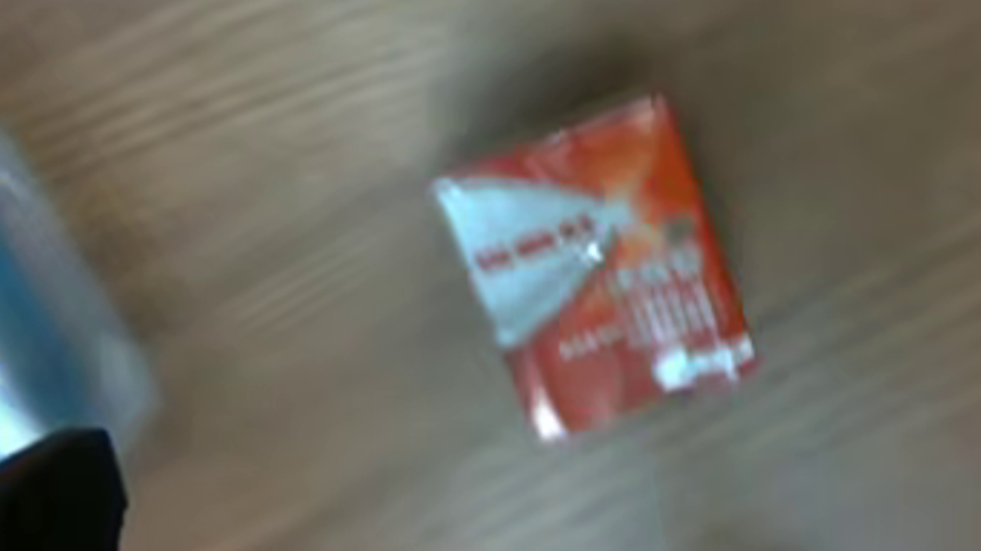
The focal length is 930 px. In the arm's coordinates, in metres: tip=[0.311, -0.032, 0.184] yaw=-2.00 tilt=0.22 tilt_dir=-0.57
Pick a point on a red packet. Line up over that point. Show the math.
Red packet: pixel (575, 213)
Where the gripper would land: (535, 134)
Offset right in the picture ~ 0.012 m
Offset up in the picture ~ -0.022 m
Picture right, in the arm's axes = (cos(yaw), sin(yaw)) = (cos(-2.00), sin(-2.00)) = (-0.416, -0.909)
Picture up, in the arm's axes = (-sin(yaw), cos(yaw)) = (0.909, -0.416)
Move = offset right * picture right + offset up * picture up = 0.012 * (-0.416, -0.909) + (-0.022) * (0.909, -0.416) = (-0.025, -0.002) m
Goal = tip + move = (0.311, -0.032) + (-0.025, -0.002) = (0.286, -0.034) m
Length of the move = sqrt((-0.025)**2 + (-0.002)**2) = 0.025 m
Lined up before moving (within 0.02 m)? 0.025 >= 0.02, so no
